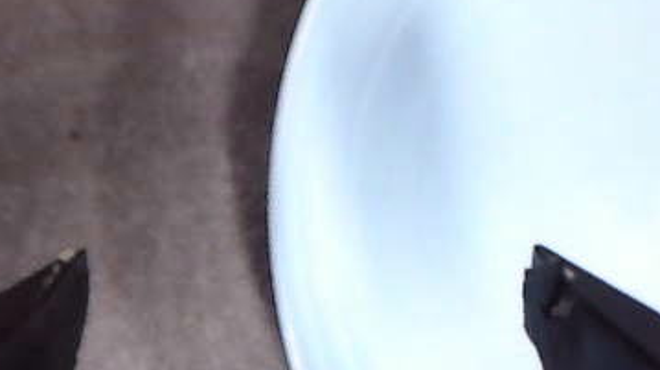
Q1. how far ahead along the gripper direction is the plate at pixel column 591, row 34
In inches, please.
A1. 3.6 inches from the fingertips.

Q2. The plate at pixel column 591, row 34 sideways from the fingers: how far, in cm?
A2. Best guess: 6.7 centimeters to the right.

